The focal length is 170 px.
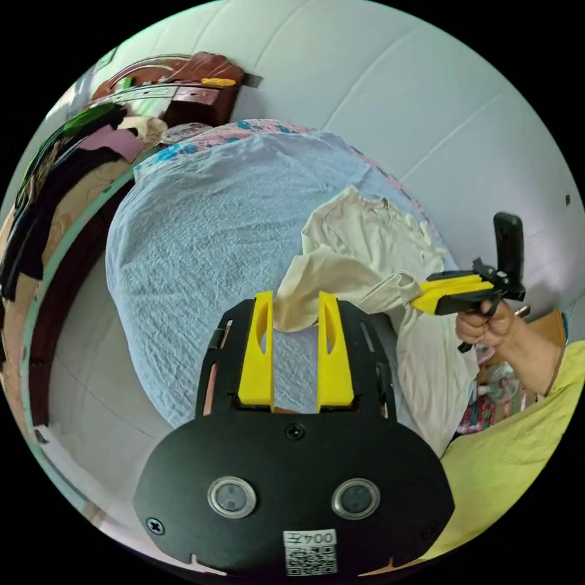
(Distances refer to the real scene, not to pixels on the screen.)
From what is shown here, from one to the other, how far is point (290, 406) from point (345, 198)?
0.491 meters

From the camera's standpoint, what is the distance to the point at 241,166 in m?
0.326

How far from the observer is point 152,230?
7.84 inches

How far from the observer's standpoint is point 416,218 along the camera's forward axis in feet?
2.596

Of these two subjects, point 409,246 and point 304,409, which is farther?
point 409,246

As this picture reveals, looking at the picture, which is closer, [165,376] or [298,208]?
[165,376]

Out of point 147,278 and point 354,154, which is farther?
point 354,154

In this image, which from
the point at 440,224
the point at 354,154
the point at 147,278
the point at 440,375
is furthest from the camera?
the point at 440,224

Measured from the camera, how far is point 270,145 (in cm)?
39.2

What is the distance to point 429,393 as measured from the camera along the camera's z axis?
0.335 m

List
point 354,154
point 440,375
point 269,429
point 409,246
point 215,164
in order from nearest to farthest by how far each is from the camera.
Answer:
point 269,429, point 215,164, point 440,375, point 409,246, point 354,154

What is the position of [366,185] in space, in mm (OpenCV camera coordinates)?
(302, -476, 606)

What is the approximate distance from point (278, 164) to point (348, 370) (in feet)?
1.699

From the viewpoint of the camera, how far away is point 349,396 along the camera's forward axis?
0.062 m

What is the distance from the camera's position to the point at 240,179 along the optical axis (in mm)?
313

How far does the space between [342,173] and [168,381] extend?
0.767m

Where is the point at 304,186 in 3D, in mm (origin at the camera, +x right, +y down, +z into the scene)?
(24, -293, 399)

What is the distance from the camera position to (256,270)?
0.845ft

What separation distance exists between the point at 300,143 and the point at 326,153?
13.9 cm

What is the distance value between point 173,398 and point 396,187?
1.382 metres

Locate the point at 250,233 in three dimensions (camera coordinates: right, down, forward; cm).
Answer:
(-7.8, -11.0, 27.8)

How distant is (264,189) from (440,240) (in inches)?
52.47

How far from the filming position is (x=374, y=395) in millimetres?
61
